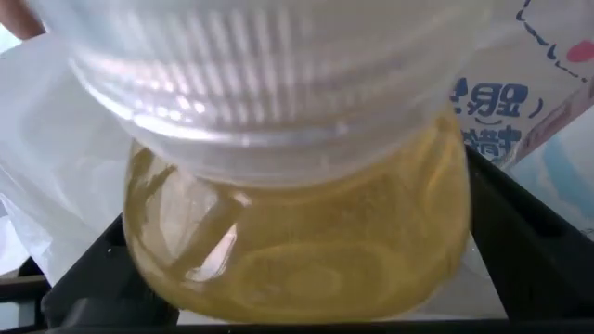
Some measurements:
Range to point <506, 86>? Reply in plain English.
Relative to the camera, point <506, 86> sits at a depth of 169 mm.
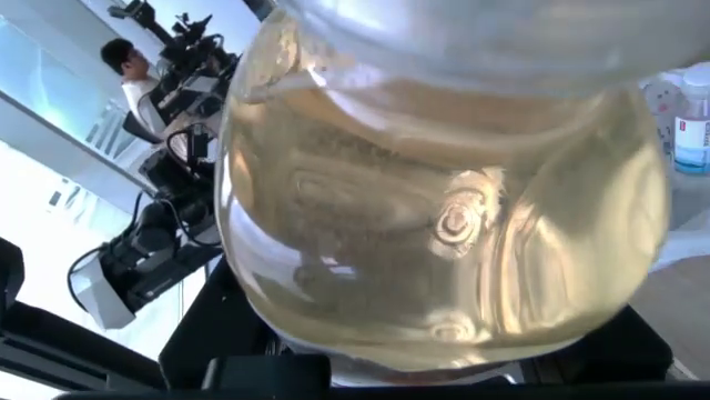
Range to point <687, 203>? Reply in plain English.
Relative to the camera, point <687, 203> sits at a depth of 501 mm.
